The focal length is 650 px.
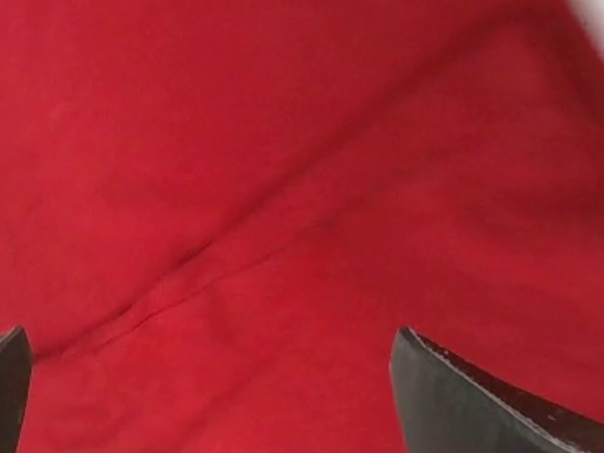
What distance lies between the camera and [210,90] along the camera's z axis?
241mm

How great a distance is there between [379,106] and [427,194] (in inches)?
1.24

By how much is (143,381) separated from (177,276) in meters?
0.069

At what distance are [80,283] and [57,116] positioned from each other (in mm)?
84

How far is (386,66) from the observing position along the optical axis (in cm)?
20.6

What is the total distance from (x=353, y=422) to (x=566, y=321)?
0.298ft

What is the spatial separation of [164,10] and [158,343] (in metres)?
0.145

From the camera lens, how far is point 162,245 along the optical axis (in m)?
0.276

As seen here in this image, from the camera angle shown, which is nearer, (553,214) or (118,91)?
(553,214)

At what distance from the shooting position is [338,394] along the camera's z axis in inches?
9.90

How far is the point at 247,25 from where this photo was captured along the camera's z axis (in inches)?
8.88

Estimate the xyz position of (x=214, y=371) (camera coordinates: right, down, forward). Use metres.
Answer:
(-0.039, 0.064, 0.281)

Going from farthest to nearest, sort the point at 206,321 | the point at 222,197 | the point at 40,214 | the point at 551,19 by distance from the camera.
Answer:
the point at 40,214, the point at 206,321, the point at 222,197, the point at 551,19

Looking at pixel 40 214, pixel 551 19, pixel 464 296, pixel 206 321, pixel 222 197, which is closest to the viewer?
pixel 551 19

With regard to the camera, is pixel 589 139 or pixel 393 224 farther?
pixel 393 224

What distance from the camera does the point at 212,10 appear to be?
0.756 feet

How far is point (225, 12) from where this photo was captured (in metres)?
0.228

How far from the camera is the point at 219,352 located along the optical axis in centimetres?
27.6

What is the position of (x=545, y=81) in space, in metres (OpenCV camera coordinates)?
(0.065, -0.039, 0.187)

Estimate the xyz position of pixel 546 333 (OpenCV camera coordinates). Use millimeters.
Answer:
(74, 33, 205)

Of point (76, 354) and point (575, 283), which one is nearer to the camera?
point (575, 283)

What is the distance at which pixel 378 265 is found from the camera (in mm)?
227

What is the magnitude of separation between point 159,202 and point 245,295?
54mm
